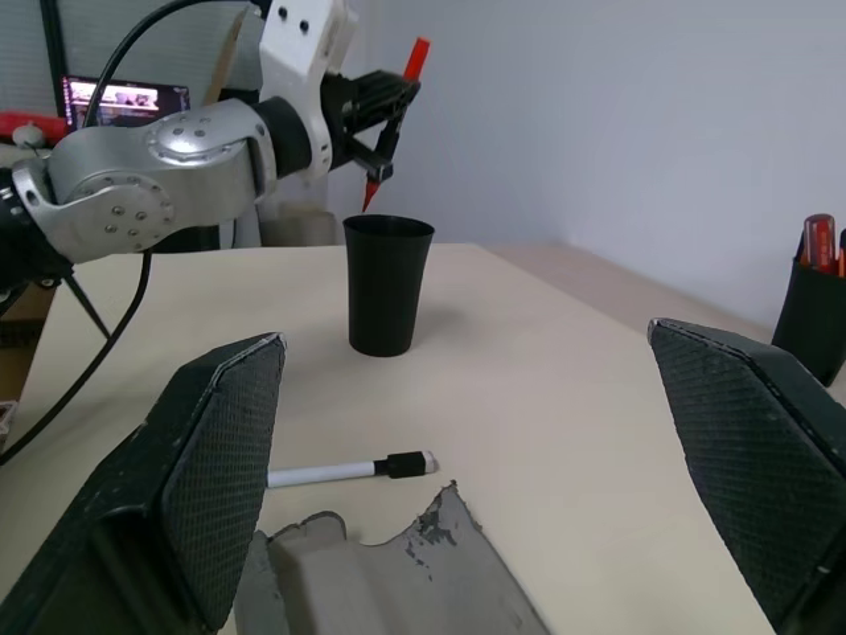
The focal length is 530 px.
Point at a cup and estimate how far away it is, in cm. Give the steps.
Pixel: (387, 286)
Opposite edges: (348, 285), (421, 285)
Size in the image = 421 - 348 = 73 px
Physical size ~ 6.6 cm
Distance = focal length * physical size / size in the image = 530 * 6.6 / 73 = 47.9 cm
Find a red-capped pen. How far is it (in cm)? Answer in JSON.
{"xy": [417, 60], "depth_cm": 38.7}
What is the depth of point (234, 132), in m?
0.297
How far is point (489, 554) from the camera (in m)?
0.252
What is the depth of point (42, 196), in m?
0.263
